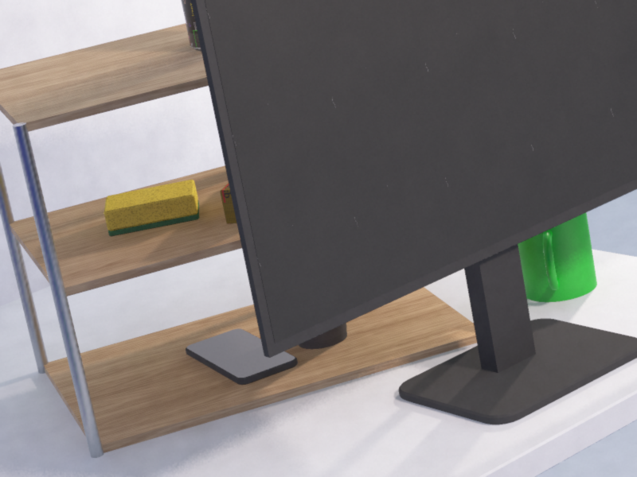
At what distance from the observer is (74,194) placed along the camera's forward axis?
275.8 cm

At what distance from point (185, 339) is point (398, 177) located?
499 mm

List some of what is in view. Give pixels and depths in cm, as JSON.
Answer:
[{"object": "monitor", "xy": [424, 169], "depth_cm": 204.3}, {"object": "mug", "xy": [559, 262], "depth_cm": 233.3}]

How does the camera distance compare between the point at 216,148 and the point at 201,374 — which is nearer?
the point at 201,374

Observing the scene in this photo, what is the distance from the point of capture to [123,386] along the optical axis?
2319mm

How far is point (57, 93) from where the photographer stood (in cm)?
216.5

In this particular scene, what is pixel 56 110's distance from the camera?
2.089 metres

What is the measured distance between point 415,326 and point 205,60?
565 mm

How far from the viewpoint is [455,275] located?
2.496 m

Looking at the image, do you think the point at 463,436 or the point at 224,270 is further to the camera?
the point at 224,270

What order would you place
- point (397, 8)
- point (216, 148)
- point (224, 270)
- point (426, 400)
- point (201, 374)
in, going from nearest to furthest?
point (397, 8), point (426, 400), point (201, 374), point (224, 270), point (216, 148)

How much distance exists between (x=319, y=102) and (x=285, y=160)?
0.213 feet

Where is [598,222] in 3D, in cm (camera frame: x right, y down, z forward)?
(72.7, -4.2, 545.8)

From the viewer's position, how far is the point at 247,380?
2.254 metres

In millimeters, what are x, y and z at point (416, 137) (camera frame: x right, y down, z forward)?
(94, -97, 2031)

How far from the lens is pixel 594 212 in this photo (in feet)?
18.172

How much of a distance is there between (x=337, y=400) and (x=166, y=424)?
0.588 feet

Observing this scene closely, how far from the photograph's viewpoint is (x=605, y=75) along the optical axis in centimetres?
218.2
